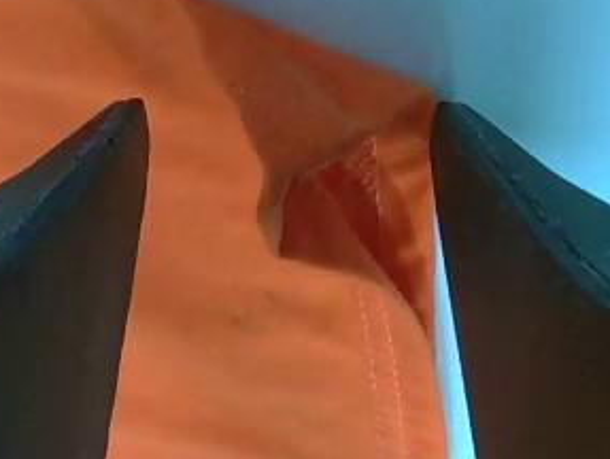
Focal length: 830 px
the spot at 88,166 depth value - 12.2 cm
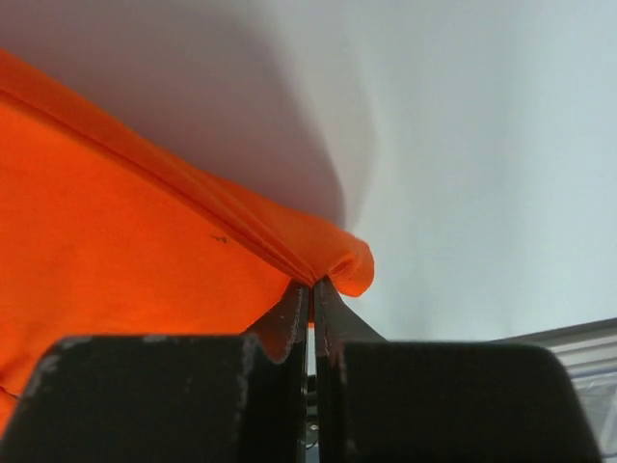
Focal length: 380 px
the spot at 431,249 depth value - 30.0 cm
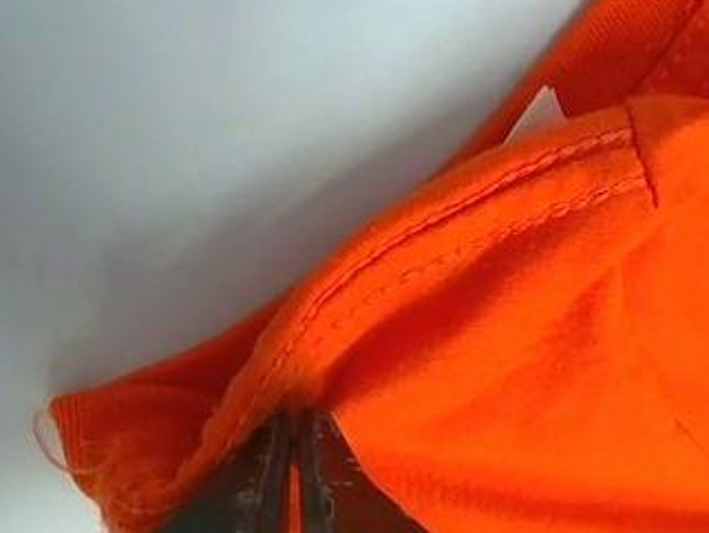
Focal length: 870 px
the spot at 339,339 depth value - 14.7 cm
